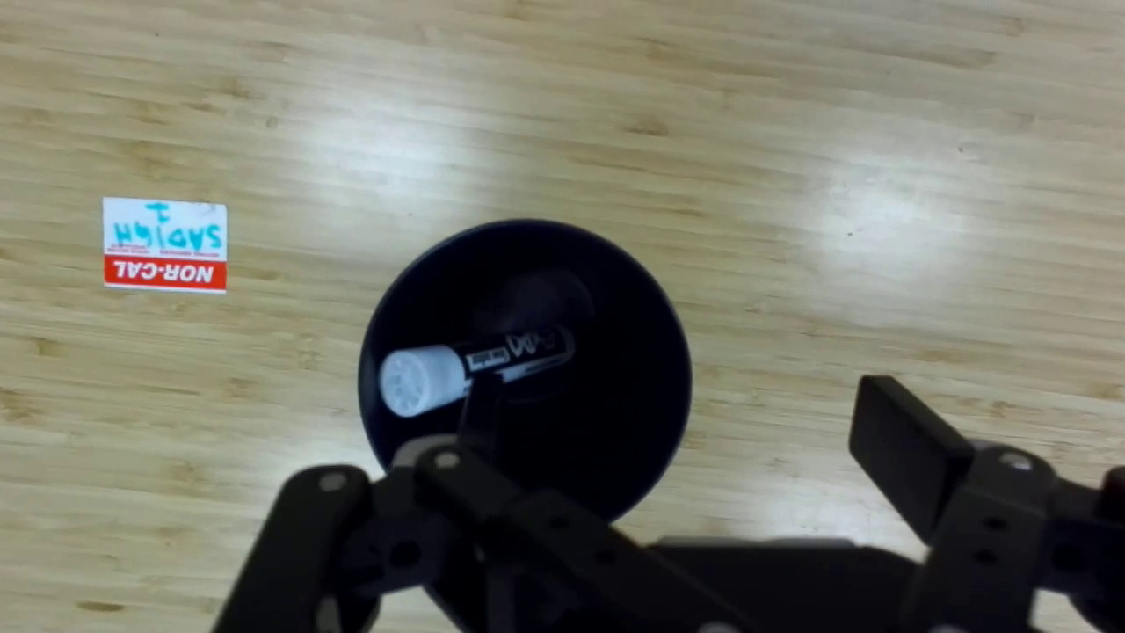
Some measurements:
For a 3 cm opening, is the little sticker @ 166,245 narrow enough?
Answer:
No
Which object, the marker @ 491,356 or the little sticker @ 166,245, has more distance to the camera?
Answer:
little sticker
